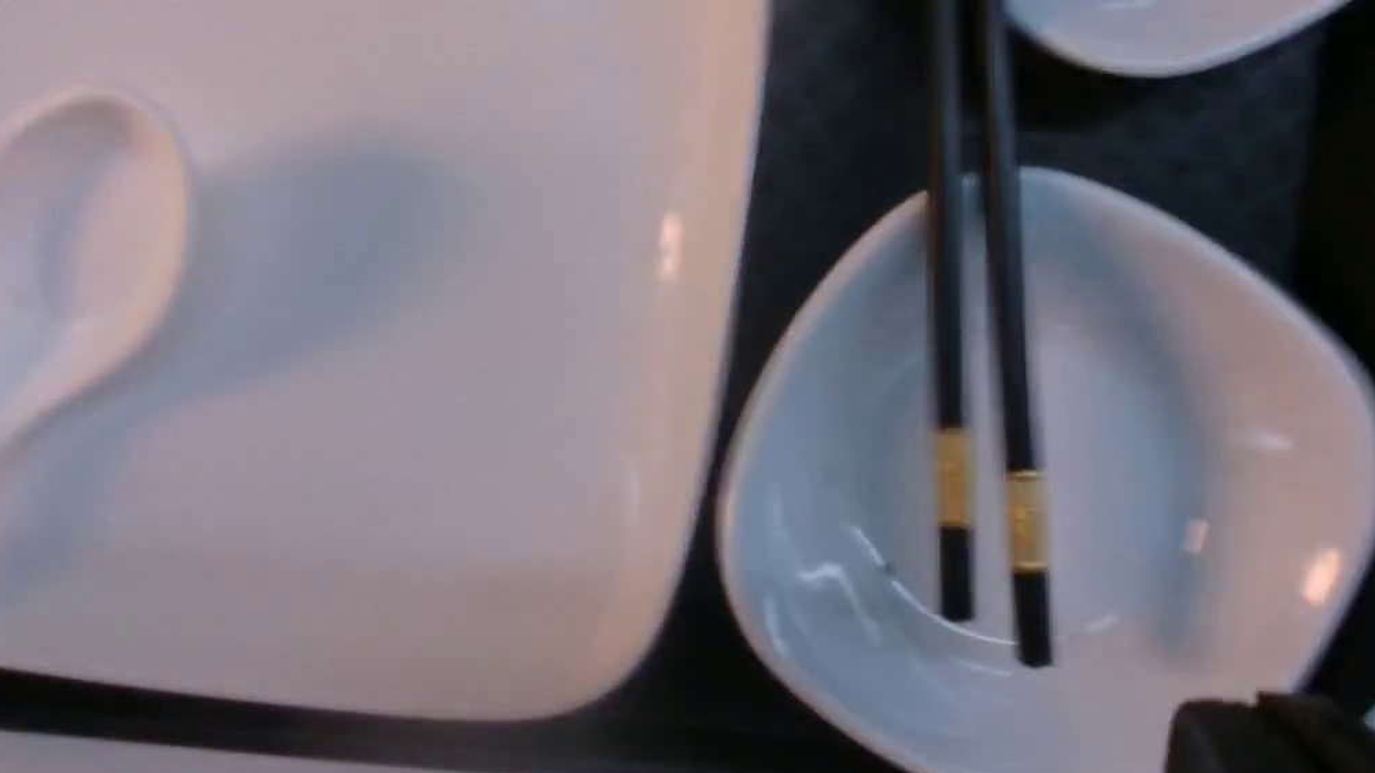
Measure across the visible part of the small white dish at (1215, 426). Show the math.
Actual size ≈ 12.7 cm
Edge pixels: (885, 756), (1213, 243)
Apparent size = √((1213 - 885)² + (756 - 243)²) = 609 px
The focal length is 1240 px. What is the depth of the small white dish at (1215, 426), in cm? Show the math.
Distance from the camera = focal length · actual size / apparent size = 1240 · 12.7 / 609 = 25.9 cm
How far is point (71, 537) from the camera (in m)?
0.28
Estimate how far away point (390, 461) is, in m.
0.28
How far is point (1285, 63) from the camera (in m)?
0.27
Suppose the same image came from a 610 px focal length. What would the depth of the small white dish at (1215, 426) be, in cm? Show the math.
Distance from the camera = focal length · actual size / apparent size = 610 · 12.7 / 609 = 12.7 cm
